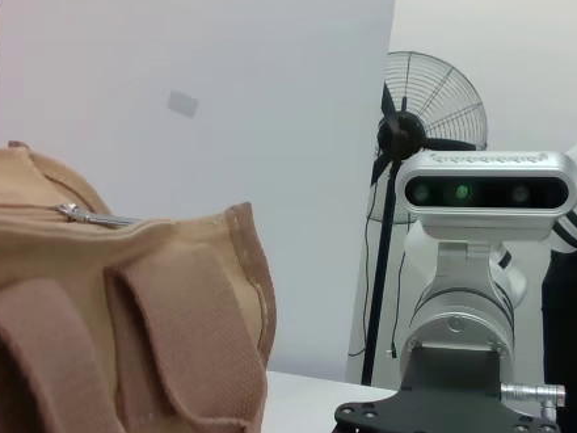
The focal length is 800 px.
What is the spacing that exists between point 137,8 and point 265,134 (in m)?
0.18

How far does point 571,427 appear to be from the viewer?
3.169 feet

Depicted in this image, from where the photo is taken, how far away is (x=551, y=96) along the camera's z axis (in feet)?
8.27

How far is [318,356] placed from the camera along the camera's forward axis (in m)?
0.88

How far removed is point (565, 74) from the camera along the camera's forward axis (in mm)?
2507

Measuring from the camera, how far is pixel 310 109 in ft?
2.76

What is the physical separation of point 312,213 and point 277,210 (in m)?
0.04

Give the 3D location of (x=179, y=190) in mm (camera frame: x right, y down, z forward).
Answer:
(-118, -28, 868)

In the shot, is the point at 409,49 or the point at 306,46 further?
the point at 409,49

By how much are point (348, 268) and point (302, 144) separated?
0.14m

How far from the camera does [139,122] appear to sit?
863mm

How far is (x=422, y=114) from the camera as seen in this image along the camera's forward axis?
2.61 m

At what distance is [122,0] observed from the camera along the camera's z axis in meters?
0.85

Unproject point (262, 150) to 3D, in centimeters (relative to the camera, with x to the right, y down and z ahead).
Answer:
(-2.7, -7.0, 85.2)

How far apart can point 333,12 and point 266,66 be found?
3.43 inches

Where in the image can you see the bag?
[70,378]

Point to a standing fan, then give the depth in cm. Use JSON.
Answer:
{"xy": [429, 127], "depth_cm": 261.9}

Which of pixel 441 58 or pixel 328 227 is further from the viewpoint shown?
pixel 441 58
